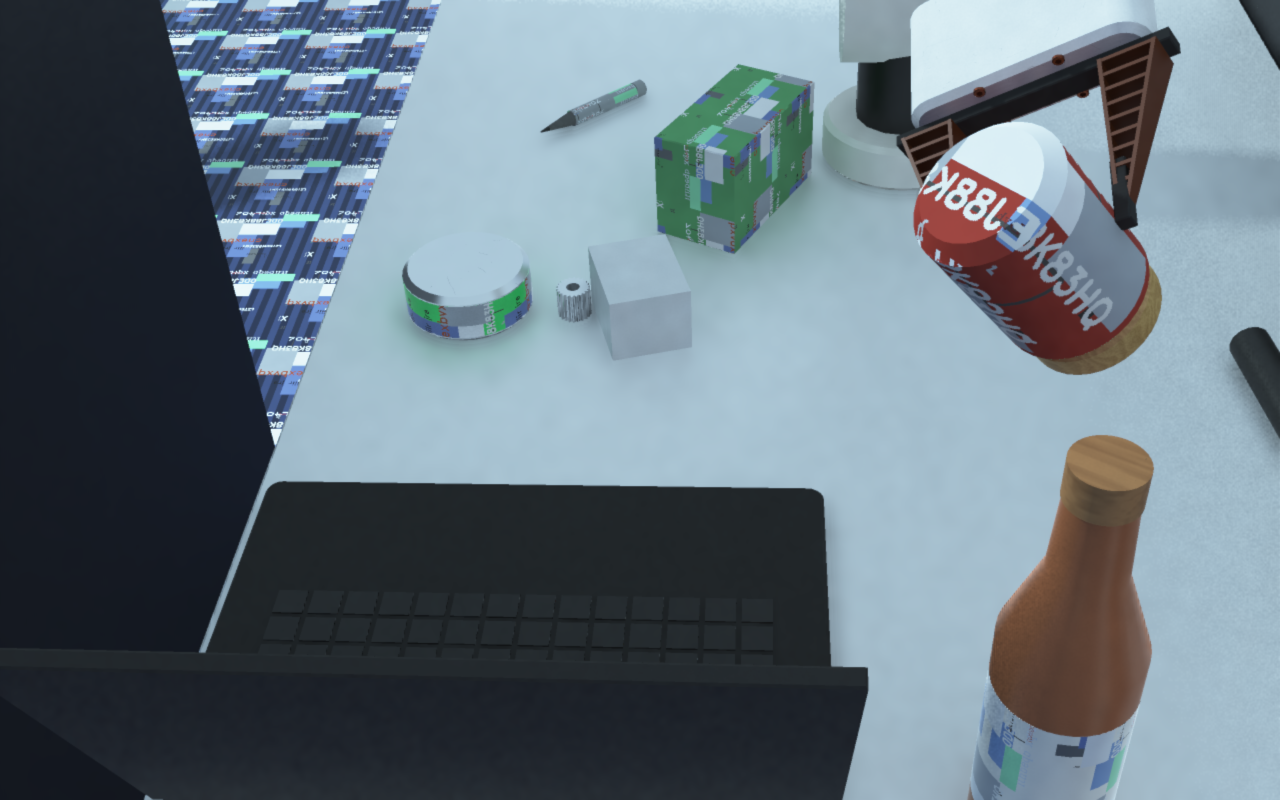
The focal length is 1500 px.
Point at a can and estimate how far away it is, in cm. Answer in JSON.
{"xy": [468, 285], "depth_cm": 97.8}
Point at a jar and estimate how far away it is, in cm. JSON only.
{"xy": [1038, 248], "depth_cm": 52.1}
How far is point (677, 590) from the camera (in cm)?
79.2
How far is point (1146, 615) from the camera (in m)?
0.78
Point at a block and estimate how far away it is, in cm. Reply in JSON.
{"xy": [640, 297], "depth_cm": 94.3}
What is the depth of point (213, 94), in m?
2.86
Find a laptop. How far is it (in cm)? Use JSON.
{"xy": [487, 605], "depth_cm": 78.9}
